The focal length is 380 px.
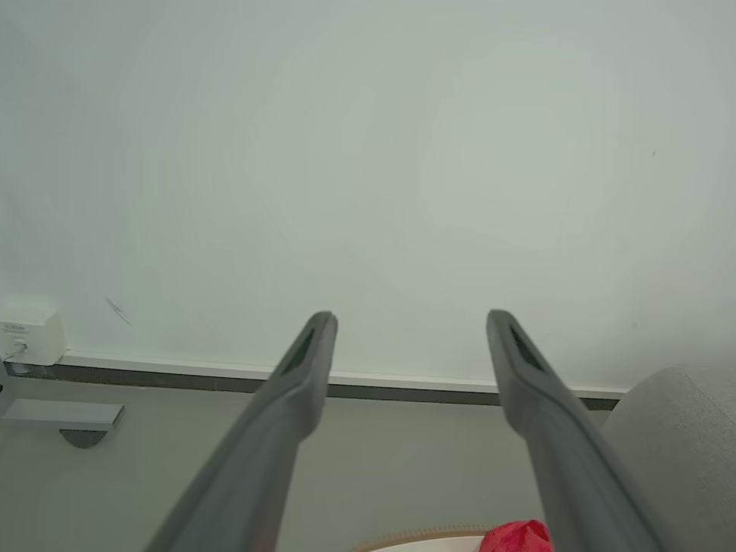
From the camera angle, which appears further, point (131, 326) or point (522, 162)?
point (131, 326)

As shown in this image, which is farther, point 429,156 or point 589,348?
point 589,348

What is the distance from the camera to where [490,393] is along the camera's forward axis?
2.698 feet

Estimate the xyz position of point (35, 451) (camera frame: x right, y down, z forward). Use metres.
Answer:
(-0.541, 0.285, 0.616)

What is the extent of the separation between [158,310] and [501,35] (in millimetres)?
707

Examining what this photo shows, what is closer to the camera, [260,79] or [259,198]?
[260,79]

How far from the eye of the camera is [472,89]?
0.54 metres

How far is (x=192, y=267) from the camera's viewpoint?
657 millimetres

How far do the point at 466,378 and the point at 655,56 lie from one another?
66.3 cm

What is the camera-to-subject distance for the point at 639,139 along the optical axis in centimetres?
57.7

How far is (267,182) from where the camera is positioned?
23.51 inches

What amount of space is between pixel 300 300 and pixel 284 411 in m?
0.63

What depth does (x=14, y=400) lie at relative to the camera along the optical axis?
1.965ft

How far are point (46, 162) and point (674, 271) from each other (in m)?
1.10

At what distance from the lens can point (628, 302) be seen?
725mm

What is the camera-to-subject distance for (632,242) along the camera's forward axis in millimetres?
663

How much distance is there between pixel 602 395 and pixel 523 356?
959 mm

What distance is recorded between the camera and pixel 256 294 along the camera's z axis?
2.248 ft

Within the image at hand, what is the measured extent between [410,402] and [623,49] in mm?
743

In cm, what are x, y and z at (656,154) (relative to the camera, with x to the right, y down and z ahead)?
(48.7, -20.8, 58.9)

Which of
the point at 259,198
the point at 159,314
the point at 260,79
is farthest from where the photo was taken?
the point at 159,314

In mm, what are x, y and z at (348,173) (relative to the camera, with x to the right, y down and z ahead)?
(-30, -159, 595)

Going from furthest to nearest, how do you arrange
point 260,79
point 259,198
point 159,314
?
1. point 159,314
2. point 259,198
3. point 260,79
